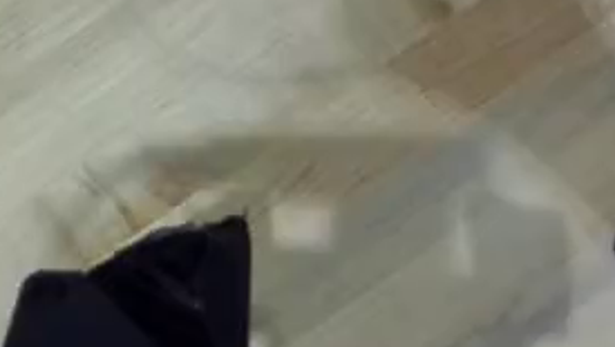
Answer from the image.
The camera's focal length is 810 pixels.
Operator: Distance of the point at (602,207) relative to the point at (428,218) in centimeters? No need to be exact.
Robot: About 9 centimeters
Operator: What's the length of the vector from the point at (318,70) to the point at (52,88) in centimeters? No need to be exact.
Robot: About 14 centimeters
Operator: What's the camera's distance to the point at (352,227) in centimeters? No need to be exact.
Robot: About 42 centimeters
Operator: Estimate the distance from the camera to the point at (428,218). [centimeters] No need to be exact.
Robot: About 43 centimeters
Operator: Say the depth of the point at (591,137). [centimeters] No need to be exact.
Robot: About 43 centimeters
Operator: is the point at (126,119) further away than 20 centimeters from cam
Robot: Yes
Operator: Determine whether the point at (52,88) is located at a distance greater than 29 centimeters from the camera.
Robot: Yes
Operator: From where this photo was taken, how far away is the point at (602,207) in centimeters? No need to be exact.
Robot: About 43 centimeters
